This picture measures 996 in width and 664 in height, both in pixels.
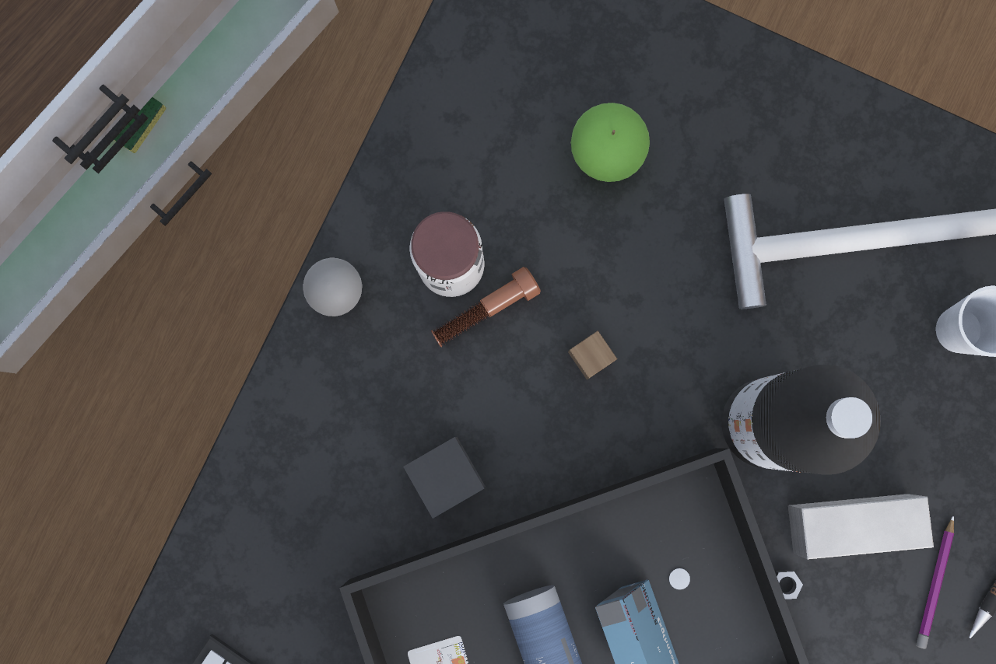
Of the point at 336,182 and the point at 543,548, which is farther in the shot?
the point at 336,182

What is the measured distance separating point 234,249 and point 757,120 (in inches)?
40.68

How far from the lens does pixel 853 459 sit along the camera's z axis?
3.249 feet

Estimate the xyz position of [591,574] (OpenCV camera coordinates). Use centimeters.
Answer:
(9.1, 23.5, 122.5)

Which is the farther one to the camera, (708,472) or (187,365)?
(187,365)

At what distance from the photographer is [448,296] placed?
1246mm

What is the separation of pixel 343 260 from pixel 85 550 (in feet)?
3.33

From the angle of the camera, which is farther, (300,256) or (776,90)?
(300,256)

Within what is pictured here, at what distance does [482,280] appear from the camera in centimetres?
125.4

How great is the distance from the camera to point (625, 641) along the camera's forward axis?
3.770 ft

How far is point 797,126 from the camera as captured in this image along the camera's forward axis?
4.147 feet

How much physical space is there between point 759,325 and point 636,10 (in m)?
0.34

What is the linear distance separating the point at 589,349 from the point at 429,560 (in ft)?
0.82

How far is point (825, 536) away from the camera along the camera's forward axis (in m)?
1.17

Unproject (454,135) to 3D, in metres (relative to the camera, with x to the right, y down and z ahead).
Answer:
(-0.043, -0.197, 1.267)

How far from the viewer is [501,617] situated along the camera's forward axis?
4.011 ft

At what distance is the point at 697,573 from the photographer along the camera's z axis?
4.017 feet

